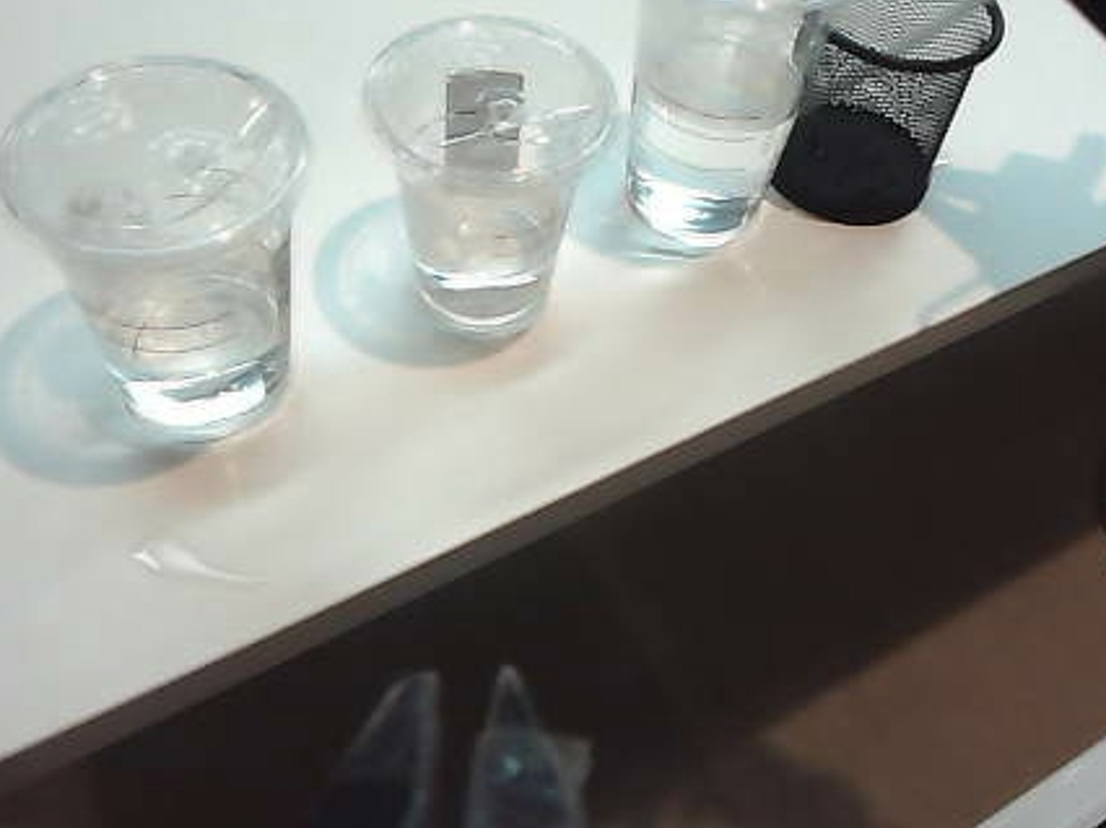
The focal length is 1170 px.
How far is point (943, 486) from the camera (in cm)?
133.0
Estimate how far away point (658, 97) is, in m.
0.497
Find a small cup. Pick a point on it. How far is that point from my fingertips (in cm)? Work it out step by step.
Where the fingertips would meet: pixel (465, 724), depth: about 9.5 cm
Small cup: pixel (491, 107), depth: about 45.4 cm
Forward = object depth - fingertip depth = 45.4 - 9.5 = 35.9 cm
Right of the fingertips: about -2.5 cm
Down from the fingertips: about -9.4 cm
Straight-line distance = sqrt(forward^2 + right^2 + down^2) = sqrt(35.9^2 + (-2.5)^2 + (-9.4)^2) = 37.2 cm
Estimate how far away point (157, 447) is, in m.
0.455
